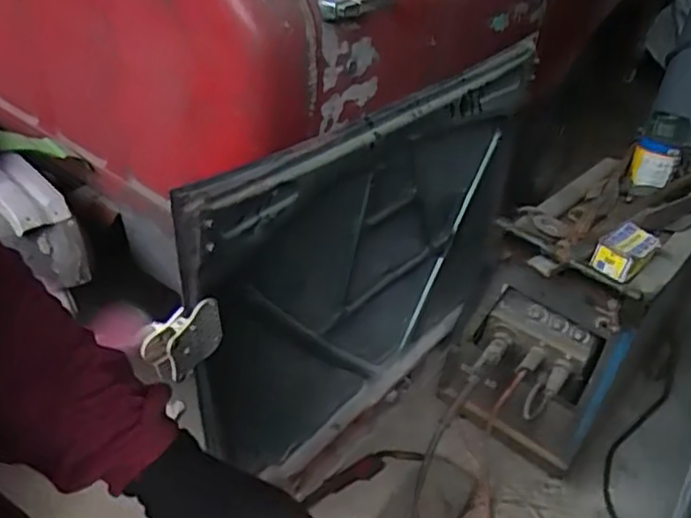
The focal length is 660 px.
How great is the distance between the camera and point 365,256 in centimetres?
154.2

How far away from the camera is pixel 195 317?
108.6 cm

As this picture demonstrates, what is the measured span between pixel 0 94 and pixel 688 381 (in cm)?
204.9

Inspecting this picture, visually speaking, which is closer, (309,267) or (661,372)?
(309,267)

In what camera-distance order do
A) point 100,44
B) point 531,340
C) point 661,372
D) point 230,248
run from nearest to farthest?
point 230,248
point 100,44
point 531,340
point 661,372

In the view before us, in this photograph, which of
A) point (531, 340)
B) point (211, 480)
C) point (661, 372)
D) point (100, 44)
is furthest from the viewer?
point (661, 372)

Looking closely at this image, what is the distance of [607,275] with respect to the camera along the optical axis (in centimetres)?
129.3

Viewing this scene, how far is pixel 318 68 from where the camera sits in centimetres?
113.1

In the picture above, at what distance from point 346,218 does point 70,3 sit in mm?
702

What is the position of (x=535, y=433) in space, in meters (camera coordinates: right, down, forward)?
(0.454, 0.418, 1.584)

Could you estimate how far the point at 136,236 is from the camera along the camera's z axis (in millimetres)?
1525

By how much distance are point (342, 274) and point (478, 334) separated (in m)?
0.41

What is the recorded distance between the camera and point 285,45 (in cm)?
104.4

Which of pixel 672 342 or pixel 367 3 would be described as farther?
pixel 672 342

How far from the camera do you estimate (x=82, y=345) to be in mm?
450

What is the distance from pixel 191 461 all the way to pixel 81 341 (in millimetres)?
117

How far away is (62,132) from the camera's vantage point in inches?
60.86

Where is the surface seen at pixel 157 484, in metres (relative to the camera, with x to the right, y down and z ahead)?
(-0.132, 0.158, 0.462)

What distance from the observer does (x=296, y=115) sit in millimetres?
1148

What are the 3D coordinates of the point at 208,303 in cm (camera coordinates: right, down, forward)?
(-22.8, 7.4, 109.7)

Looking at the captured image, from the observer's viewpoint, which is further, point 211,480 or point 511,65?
point 511,65

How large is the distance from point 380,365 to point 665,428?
85.2 cm

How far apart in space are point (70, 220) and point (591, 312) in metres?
1.08
